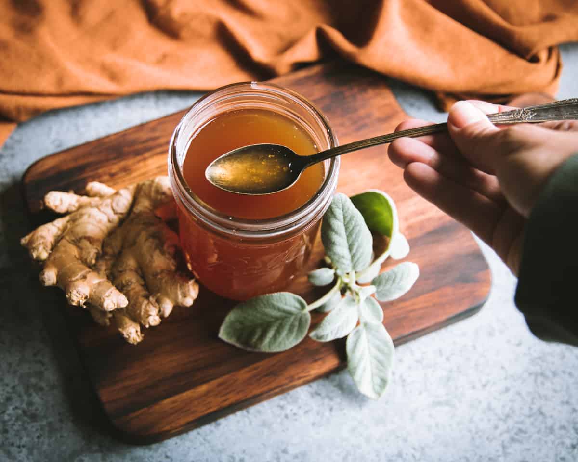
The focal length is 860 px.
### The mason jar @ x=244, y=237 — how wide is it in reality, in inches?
3.1 inches

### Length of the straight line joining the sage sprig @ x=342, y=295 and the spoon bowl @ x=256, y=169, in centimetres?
10.1 centimetres

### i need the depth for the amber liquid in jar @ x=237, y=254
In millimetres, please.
428 millimetres

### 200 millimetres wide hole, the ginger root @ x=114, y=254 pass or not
yes

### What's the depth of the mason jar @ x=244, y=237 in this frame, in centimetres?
40.8 centimetres

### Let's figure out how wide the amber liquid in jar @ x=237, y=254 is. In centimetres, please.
7.0 centimetres

